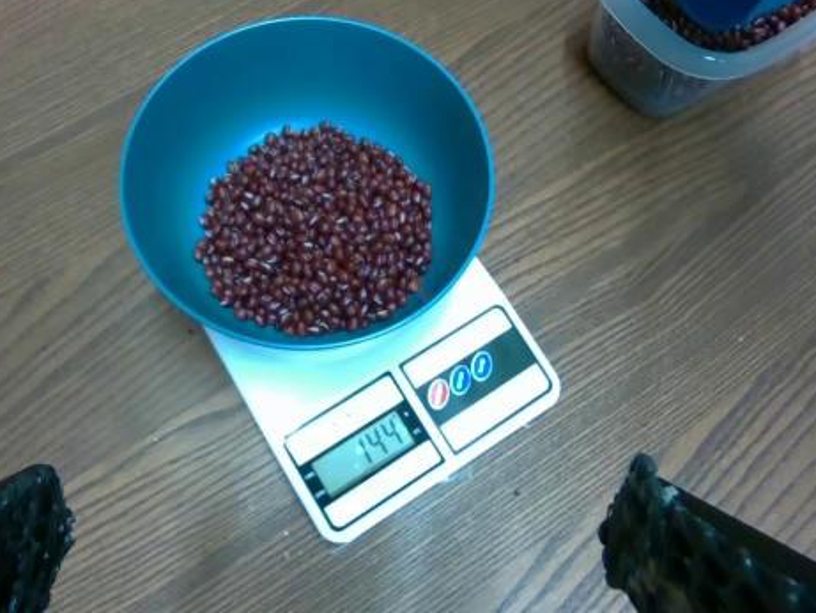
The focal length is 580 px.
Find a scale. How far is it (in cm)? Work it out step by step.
Position in the image: (379, 410)
Edge pixels: (268, 442), (506, 302)
Size in pixels = sqrt((506 - 268)**2 + (442 - 302)**2) = 276 px
Actual size ~ 15.3 cm
Distance = focal length * actual size / size in pixels = 580 * 15.3 / 276 = 32.2 cm
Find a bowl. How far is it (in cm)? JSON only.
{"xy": [298, 71], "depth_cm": 30.9}
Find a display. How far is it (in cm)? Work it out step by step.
Position in the image: (360, 454)
Edge pixels: (320, 481), (404, 425)
Size in pixels = sqrt((404 - 320)**2 + (481 - 425)**2) = 101 px
Actual size ~ 5.3 cm
Distance = focal length * actual size / size in pixels = 580 * 5.3 / 101 = 30.4 cm
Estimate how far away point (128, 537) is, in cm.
30.4
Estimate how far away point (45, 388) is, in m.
0.329
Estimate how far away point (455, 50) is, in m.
0.409
